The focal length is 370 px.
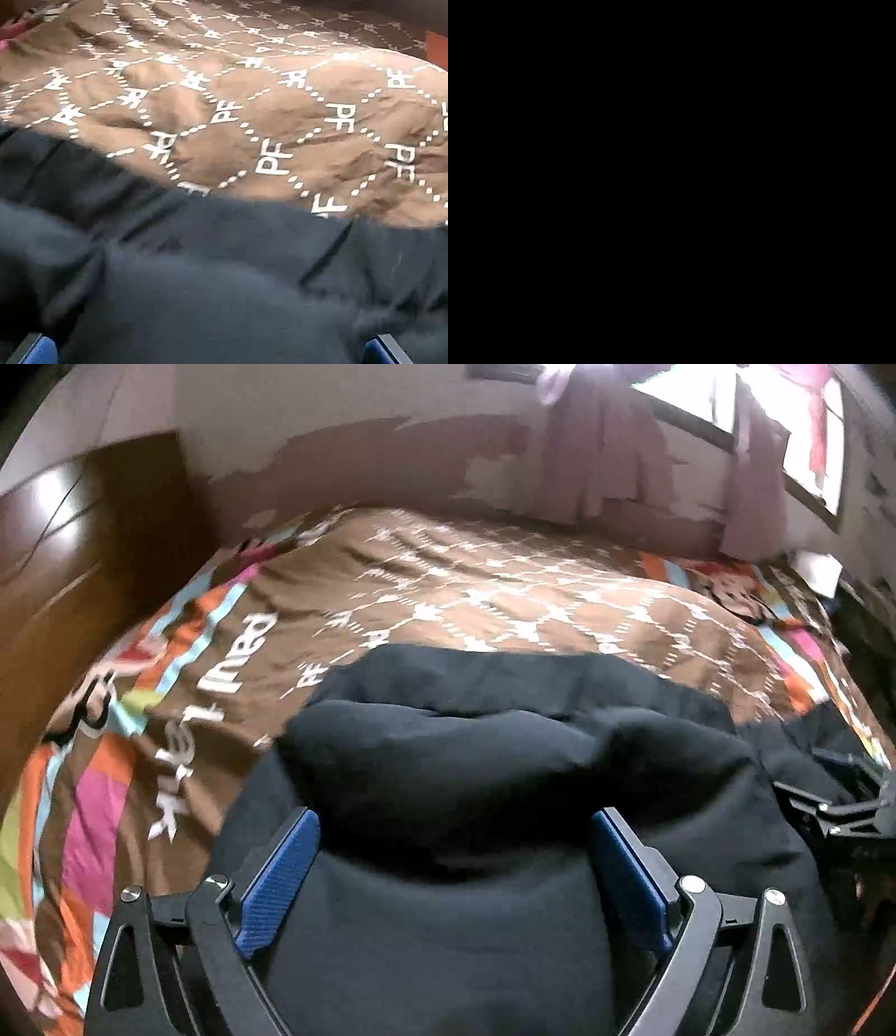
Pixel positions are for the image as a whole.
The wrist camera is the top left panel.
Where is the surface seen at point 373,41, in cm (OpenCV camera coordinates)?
(27.2, -26.4, 59.7)

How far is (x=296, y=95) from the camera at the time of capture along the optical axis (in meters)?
0.33

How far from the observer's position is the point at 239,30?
619 mm

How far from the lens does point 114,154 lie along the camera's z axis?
0.32m

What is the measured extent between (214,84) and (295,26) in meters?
0.36

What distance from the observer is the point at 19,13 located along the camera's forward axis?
3.558ft

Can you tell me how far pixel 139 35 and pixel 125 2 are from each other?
5.22 inches

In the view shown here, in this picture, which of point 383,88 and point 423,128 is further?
point 383,88

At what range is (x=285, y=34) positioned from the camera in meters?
0.60

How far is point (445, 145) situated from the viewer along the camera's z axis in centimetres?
26.1

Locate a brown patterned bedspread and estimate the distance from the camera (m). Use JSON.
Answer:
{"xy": [276, 104], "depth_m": 0.332}

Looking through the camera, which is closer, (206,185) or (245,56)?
(206,185)

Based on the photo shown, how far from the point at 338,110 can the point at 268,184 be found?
10.0 centimetres

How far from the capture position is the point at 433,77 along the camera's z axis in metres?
0.31

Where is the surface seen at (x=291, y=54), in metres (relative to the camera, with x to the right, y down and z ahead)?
(0.080, -0.152, 0.410)

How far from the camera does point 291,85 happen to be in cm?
34.5

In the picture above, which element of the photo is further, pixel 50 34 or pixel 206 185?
pixel 50 34

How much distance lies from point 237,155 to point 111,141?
11.9 centimetres
